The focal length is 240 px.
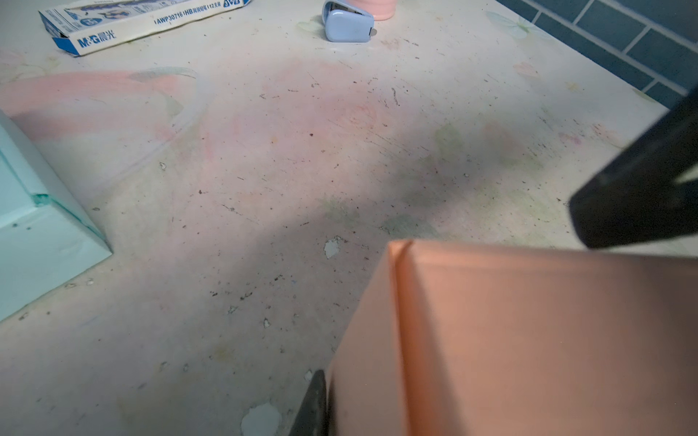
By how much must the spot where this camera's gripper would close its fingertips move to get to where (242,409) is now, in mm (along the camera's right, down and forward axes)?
(-48, 30, 29)

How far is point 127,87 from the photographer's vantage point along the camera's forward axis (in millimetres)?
214

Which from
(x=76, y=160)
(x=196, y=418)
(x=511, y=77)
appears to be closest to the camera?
(x=196, y=418)

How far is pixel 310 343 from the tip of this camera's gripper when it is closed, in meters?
0.051

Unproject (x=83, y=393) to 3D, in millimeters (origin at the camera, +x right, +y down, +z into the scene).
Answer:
(-124, 70, 117)

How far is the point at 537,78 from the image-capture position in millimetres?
337

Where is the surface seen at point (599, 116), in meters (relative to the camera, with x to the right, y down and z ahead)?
(0.333, -0.146, 0.315)

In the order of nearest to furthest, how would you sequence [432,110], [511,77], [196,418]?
[196,418], [432,110], [511,77]

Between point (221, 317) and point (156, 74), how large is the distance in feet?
0.743

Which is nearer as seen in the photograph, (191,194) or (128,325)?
(128,325)

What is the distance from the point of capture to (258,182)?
0.188 m

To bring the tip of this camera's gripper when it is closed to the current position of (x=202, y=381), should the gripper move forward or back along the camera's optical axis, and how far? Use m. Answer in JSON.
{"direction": "forward", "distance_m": 0.032}

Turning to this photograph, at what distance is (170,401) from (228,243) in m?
0.083

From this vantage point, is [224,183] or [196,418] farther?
[224,183]

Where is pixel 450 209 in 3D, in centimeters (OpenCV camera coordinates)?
(9.3, -2.2, 20.5)

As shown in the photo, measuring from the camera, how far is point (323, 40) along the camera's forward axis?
0.297 meters

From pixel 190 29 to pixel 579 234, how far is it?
0.368m

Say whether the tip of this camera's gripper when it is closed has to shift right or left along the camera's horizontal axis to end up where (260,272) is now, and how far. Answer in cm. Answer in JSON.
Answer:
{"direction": "left", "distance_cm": 5.0}

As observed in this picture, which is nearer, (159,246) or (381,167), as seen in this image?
(159,246)

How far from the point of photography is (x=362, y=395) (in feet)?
0.185

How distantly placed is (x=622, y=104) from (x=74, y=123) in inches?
24.45

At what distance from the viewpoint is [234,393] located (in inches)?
4.96

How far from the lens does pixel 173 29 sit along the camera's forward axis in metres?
0.262

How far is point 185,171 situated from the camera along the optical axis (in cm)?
18.3

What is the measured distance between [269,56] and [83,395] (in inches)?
11.77

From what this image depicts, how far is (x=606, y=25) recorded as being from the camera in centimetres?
41.6

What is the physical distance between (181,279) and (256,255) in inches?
1.75
